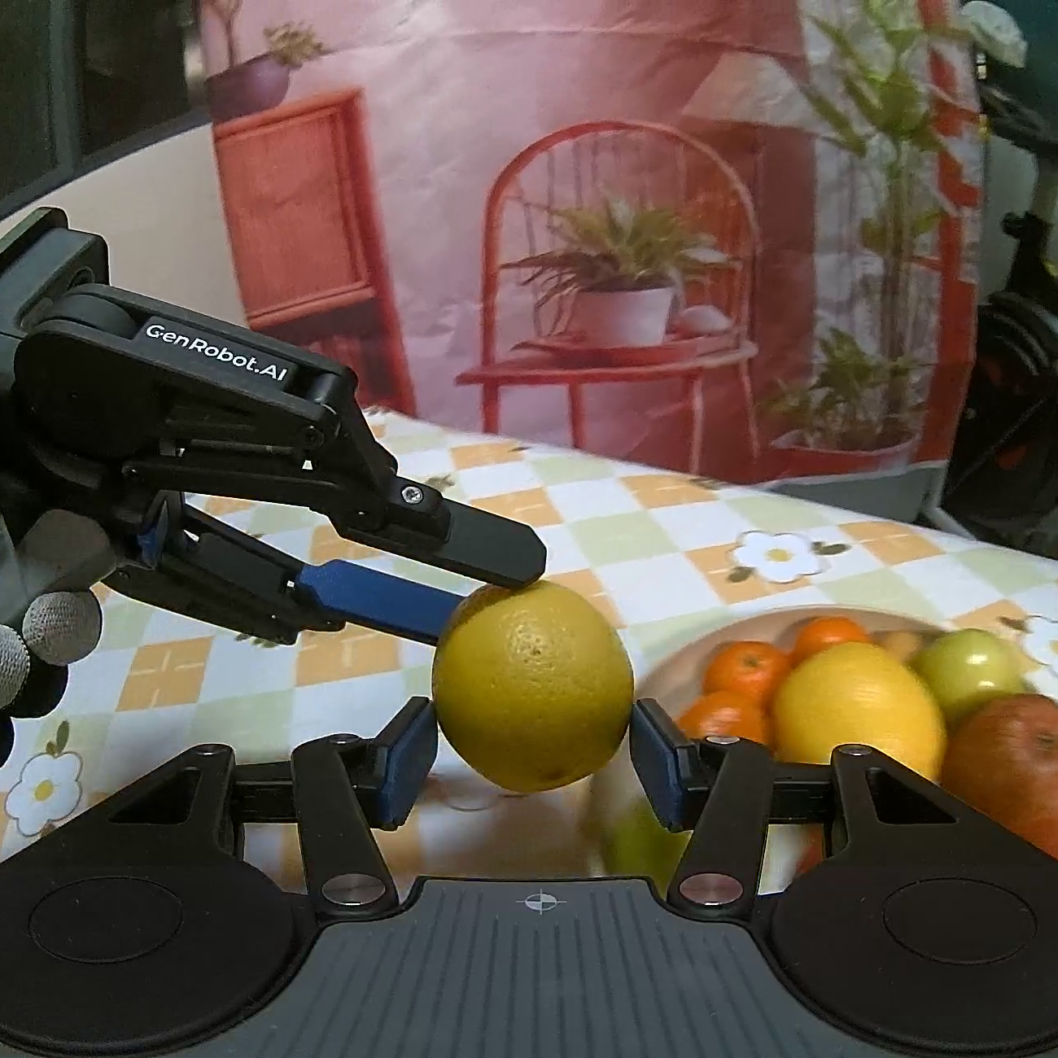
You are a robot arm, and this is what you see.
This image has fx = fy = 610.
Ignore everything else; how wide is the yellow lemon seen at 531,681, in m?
0.045 m.
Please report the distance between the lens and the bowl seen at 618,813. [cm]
18.3 cm.
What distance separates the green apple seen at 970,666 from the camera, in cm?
17.8 cm.
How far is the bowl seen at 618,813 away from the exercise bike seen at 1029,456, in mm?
1211 mm.
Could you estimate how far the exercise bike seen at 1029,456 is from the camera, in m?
0.879 m.
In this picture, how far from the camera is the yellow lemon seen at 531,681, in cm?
12.5 cm.
